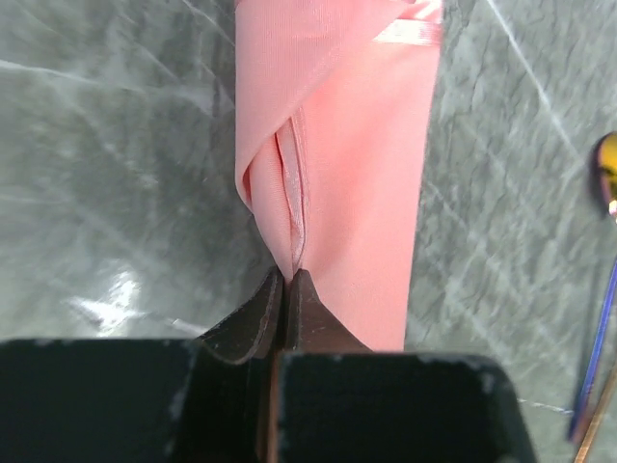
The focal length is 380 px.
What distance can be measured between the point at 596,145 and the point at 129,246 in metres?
0.24

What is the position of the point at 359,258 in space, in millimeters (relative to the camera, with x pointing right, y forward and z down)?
(23, 166, 11)

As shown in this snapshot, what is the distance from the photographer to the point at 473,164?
0.18 metres

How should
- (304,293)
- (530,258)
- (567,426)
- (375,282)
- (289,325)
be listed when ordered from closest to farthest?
1. (289,325)
2. (304,293)
3. (375,282)
4. (530,258)
5. (567,426)

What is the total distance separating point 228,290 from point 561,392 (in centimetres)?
23.2

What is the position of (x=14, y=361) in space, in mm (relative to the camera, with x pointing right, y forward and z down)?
(-26, 33, 11)

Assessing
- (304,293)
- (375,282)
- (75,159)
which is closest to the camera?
(304,293)

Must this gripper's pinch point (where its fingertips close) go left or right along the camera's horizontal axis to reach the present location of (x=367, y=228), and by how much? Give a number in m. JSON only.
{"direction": "right", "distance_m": 0.032}

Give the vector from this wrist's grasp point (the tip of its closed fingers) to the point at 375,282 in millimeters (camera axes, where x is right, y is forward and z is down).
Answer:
(37, 23, 4)

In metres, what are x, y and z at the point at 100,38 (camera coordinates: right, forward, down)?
(-0.072, 0.130, -0.068)

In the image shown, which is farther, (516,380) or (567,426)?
(567,426)

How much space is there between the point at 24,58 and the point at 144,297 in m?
0.09

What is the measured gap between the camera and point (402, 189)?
16.8cm

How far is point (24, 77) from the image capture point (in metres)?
0.13

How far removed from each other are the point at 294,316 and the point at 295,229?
0.05 m

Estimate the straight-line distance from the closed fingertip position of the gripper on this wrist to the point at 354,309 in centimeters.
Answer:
3.9

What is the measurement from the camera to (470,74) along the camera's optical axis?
174 millimetres

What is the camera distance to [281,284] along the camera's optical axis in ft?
0.41

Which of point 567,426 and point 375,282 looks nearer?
point 375,282

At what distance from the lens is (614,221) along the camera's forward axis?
0.731 feet

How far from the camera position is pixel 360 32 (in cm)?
13.7

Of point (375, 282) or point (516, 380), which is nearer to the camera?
point (375, 282)

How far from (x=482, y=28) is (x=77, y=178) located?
0.18 meters

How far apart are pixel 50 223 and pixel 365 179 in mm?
123

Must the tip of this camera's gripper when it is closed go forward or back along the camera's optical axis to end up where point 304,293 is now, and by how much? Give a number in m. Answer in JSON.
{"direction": "back", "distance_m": 0.035}

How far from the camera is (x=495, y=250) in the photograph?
20.2 cm

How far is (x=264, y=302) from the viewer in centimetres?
10.6
